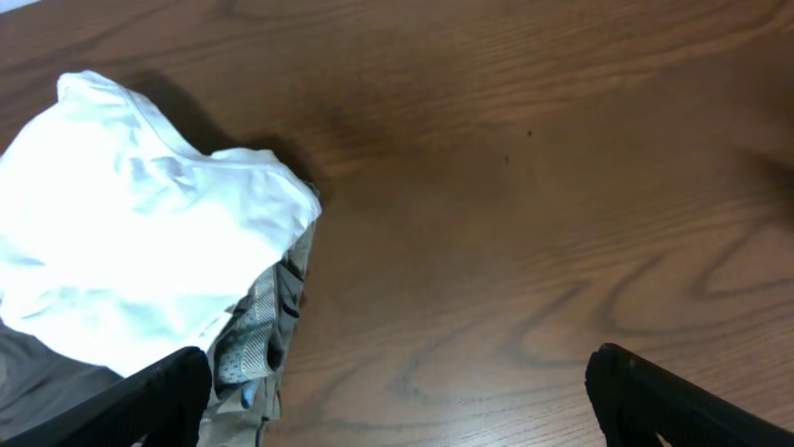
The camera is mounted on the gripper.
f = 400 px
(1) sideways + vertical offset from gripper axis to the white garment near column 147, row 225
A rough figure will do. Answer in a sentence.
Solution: The alignment correction needed for the white garment near column 147, row 225 in the end effector's frame is 20 centimeters left and 7 centimeters down.
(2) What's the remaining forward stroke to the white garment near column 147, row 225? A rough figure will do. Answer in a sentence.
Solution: Along the gripper's pointing direction, the white garment lies ahead of the fingertips by 21 centimeters.
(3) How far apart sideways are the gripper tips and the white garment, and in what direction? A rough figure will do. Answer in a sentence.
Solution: The sideways correction needed to align the end effector with the white garment is 20 centimeters left.
